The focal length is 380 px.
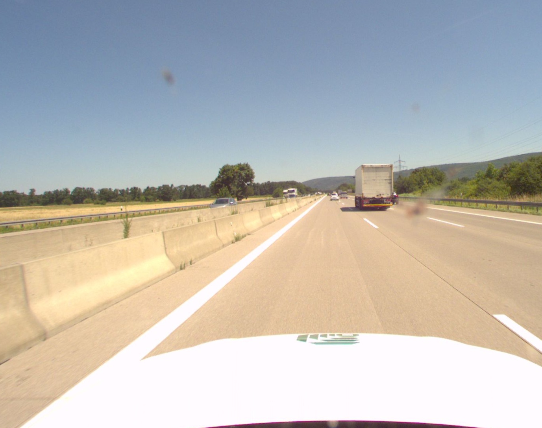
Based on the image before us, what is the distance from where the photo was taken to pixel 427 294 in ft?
18.0

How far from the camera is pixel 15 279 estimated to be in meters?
4.57

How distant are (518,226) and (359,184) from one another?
19528 mm

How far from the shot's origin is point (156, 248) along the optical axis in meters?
7.75

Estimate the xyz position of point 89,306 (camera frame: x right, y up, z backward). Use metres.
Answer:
(-2.28, -1.15, -5.38)

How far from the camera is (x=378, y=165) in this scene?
29.1m

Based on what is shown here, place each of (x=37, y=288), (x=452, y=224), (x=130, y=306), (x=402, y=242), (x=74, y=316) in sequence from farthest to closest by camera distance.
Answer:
(x=452, y=224) → (x=402, y=242) → (x=130, y=306) → (x=74, y=316) → (x=37, y=288)

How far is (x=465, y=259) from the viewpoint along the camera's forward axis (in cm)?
804

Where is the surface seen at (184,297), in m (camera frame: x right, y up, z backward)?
(-1.24, -1.22, -6.07)

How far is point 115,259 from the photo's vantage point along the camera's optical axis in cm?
640

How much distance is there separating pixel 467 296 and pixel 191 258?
19.3 ft

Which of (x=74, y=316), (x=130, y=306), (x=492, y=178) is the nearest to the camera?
(x=74, y=316)

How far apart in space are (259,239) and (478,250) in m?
6.98

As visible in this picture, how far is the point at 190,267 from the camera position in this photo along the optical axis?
855 cm

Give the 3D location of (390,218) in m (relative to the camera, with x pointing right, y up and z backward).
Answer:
(6.76, -0.28, -20.71)

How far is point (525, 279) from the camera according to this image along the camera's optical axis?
5949 millimetres

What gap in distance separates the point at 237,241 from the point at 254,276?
551 cm

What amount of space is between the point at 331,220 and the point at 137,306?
52.1ft

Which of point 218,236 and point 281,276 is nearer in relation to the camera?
point 281,276

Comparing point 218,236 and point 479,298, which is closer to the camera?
point 479,298

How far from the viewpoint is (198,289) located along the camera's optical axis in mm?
6540

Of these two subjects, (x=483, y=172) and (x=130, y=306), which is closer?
(x=130, y=306)

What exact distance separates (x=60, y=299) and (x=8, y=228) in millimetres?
33035
